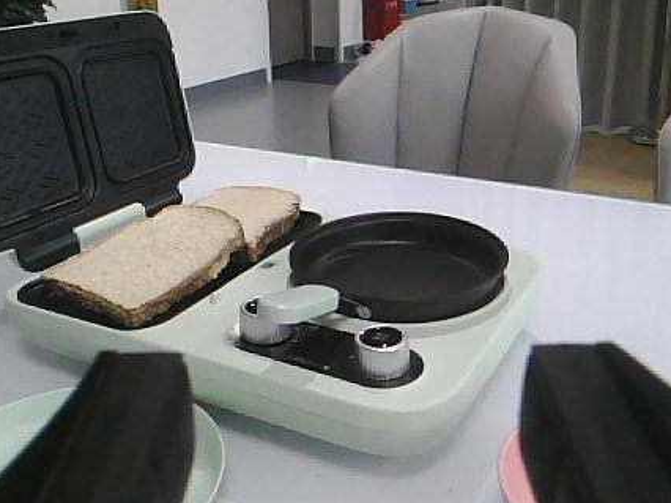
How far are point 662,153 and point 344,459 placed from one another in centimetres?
90.5

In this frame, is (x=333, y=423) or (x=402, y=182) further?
(x=402, y=182)

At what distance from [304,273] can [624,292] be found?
0.969ft

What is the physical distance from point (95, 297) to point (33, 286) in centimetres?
8.3

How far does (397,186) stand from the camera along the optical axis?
0.973m

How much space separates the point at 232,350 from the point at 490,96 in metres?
1.046

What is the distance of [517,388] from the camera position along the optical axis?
55.0 cm

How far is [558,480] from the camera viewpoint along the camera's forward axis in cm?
9.2

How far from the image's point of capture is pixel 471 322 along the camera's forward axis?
0.515 metres

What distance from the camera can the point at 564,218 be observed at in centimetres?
85.0

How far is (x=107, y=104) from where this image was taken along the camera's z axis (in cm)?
68.2

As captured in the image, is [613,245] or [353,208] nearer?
[613,245]

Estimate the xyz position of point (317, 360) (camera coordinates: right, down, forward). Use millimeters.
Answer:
(-11, 66, 478)

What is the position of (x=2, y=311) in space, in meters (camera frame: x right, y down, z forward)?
(-0.290, 0.051, 0.688)

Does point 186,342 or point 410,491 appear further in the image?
point 186,342

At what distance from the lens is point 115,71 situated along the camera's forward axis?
687mm

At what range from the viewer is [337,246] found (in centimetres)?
63.7

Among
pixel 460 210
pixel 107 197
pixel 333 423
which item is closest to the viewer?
pixel 333 423

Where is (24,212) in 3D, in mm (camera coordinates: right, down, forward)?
(-245, -31, 616)

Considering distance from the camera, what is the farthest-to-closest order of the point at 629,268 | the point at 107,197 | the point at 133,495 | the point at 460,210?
the point at 460,210 > the point at 629,268 > the point at 107,197 > the point at 133,495

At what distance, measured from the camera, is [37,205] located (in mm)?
626

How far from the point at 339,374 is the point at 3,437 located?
0.222 meters

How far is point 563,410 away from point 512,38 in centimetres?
139.5
